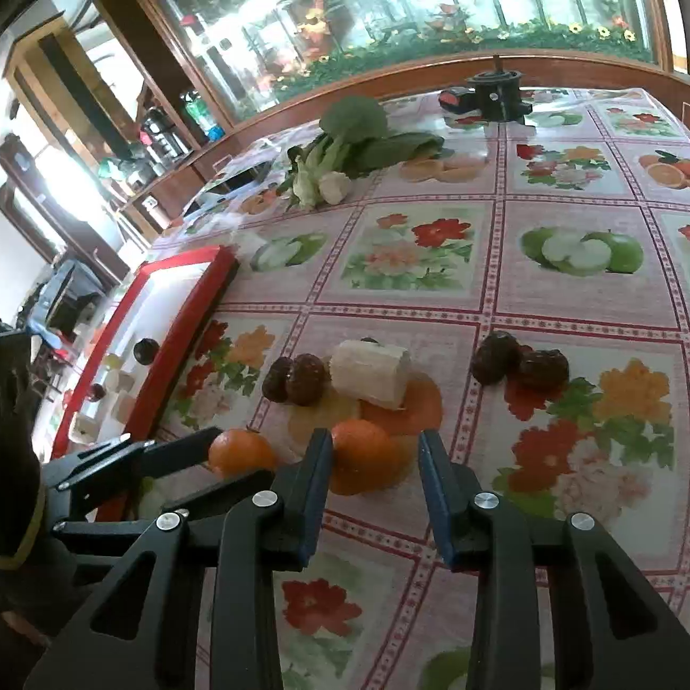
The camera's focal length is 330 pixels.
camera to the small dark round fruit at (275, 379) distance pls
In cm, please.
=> 18.3 centimeters
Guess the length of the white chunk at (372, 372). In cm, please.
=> 3.9 centimeters
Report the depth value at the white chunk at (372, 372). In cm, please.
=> 14.9 centimeters
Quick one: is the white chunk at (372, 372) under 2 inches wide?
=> yep
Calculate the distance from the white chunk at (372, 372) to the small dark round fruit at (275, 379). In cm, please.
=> 6.6 centimeters
